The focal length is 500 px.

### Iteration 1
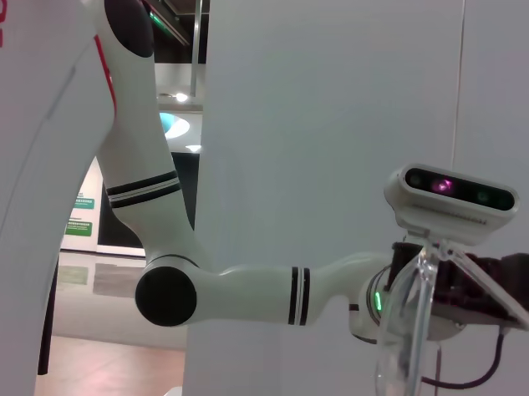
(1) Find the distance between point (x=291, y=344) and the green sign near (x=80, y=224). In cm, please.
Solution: 498.8 cm.
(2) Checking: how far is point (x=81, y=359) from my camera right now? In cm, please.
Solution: 384.1 cm.

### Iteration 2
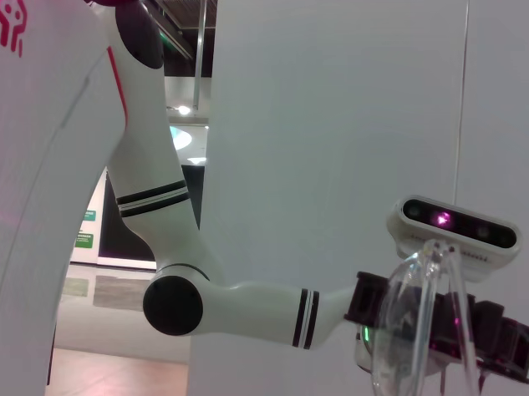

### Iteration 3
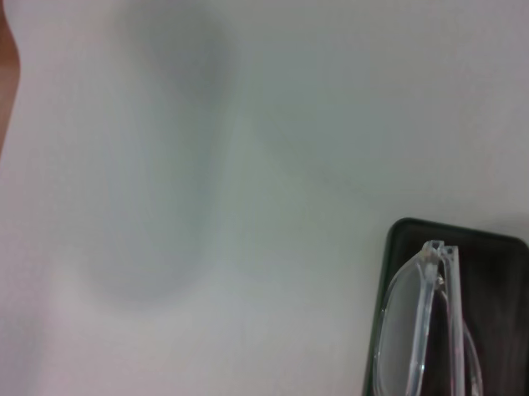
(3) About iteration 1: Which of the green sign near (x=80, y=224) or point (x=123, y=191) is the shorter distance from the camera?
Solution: Point (x=123, y=191).
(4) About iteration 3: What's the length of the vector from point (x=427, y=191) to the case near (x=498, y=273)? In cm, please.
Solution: 5.4 cm.
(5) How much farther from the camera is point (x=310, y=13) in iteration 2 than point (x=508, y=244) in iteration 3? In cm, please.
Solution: 59.1 cm.
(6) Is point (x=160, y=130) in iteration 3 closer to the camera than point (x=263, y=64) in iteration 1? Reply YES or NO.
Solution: YES.
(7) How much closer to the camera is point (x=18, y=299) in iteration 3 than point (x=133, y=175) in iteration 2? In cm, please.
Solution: 18.3 cm.
